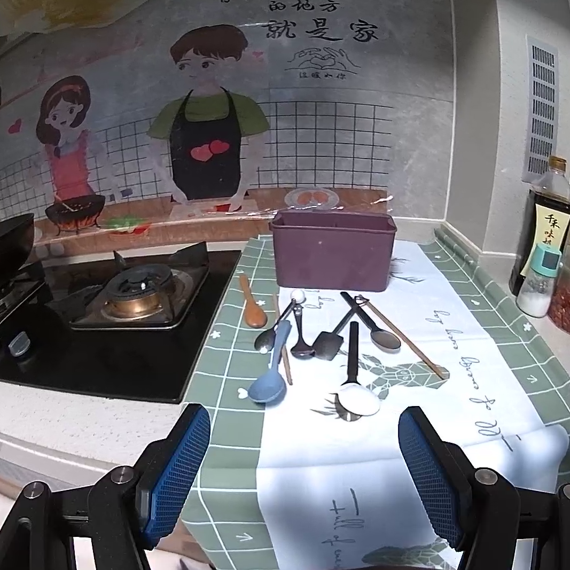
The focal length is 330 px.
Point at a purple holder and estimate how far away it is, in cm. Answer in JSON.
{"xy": [334, 249], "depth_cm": 48.6}
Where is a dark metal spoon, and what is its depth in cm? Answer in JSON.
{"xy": [302, 335], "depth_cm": 42.3}
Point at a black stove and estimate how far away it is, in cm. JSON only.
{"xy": [88, 329], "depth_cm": 42.7}
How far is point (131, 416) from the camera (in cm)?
30.3
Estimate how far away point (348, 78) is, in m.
0.539
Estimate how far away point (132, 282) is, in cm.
47.9
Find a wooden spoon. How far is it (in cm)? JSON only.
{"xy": [252, 305], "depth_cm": 47.4}
